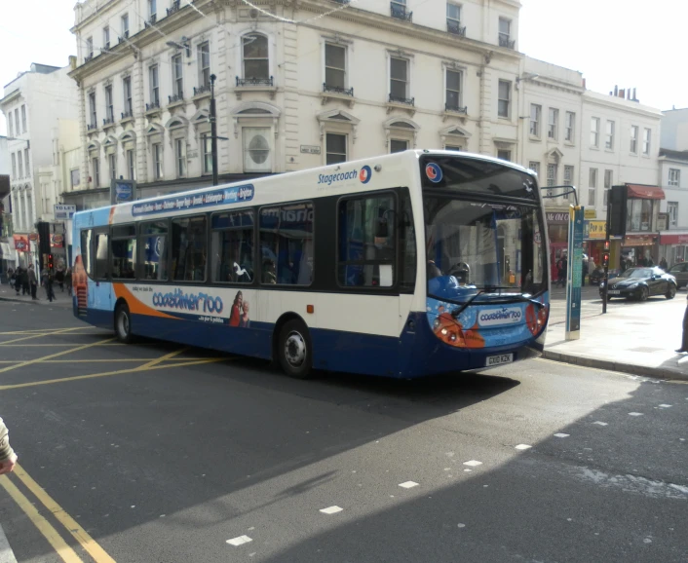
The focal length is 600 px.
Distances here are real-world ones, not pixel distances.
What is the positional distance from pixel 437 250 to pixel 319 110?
1916 cm

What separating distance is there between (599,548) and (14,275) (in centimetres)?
4176

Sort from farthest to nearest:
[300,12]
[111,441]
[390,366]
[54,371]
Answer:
[300,12] → [54,371] → [390,366] → [111,441]

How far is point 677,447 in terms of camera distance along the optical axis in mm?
5730

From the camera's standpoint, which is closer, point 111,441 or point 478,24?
point 111,441

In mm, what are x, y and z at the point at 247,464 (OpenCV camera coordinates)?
(-886, 1670, 5457)

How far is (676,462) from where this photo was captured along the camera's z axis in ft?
17.5

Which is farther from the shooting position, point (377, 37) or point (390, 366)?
point (377, 37)

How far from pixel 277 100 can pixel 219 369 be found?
16.4m

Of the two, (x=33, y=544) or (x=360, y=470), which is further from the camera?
(x=360, y=470)

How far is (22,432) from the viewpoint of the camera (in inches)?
260

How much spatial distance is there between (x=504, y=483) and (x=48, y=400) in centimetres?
621

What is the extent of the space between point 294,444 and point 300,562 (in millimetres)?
2347

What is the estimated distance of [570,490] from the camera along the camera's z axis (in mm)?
4707

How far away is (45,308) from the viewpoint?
85.5 feet

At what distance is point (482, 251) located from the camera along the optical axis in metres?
7.83

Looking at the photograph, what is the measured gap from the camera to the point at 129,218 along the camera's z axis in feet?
43.4

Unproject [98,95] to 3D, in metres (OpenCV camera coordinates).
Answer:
(-13.79, -10.45, 33.59)

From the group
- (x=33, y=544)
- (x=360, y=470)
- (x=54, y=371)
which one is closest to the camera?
(x=33, y=544)

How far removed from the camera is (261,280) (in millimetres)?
9648

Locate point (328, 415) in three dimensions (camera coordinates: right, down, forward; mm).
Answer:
(-179, 1592, 7094)

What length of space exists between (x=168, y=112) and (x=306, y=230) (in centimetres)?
2176

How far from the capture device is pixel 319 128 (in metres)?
25.1
